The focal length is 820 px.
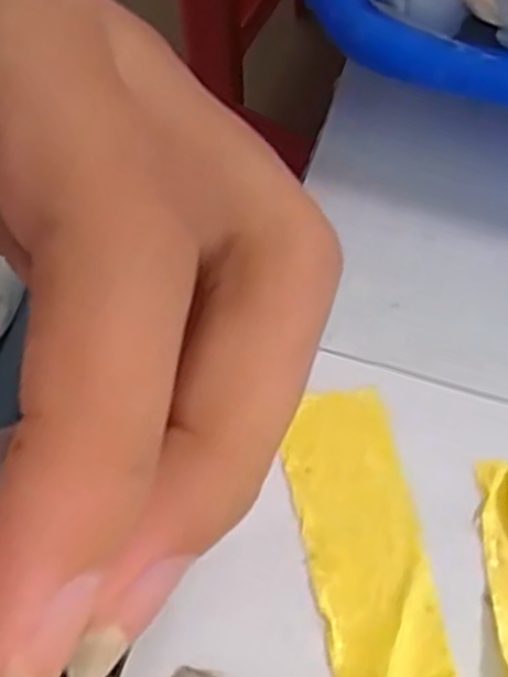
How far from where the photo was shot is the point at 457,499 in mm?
150

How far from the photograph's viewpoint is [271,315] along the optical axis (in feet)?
0.319

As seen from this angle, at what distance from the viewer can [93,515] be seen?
81 millimetres

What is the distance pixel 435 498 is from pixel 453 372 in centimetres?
2.3

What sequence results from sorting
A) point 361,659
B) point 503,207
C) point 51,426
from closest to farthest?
point 51,426
point 361,659
point 503,207

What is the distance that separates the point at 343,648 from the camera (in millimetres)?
143

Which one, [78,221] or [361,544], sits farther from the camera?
[361,544]

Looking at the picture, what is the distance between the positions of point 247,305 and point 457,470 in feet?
0.236

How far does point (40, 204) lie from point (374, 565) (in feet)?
0.304

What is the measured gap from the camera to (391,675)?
0.463ft

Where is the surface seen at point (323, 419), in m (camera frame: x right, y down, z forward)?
(0.013, 0.015, 0.157)

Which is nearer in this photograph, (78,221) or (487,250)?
(78,221)

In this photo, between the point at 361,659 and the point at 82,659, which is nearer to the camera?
the point at 82,659

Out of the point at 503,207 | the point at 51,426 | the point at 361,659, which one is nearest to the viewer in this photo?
the point at 51,426

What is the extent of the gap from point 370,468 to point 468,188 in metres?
0.060

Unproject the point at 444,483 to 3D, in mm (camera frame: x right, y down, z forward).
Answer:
(35, 26, 151)

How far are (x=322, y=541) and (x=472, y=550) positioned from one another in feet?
0.086

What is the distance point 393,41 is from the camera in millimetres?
149

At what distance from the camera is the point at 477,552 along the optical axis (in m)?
0.146

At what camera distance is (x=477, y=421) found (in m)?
0.154

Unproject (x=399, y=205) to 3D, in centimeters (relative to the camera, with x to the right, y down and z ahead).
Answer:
(3.0, -2.8, 16.8)

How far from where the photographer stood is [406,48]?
0.490 ft

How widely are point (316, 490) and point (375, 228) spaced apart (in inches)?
2.14
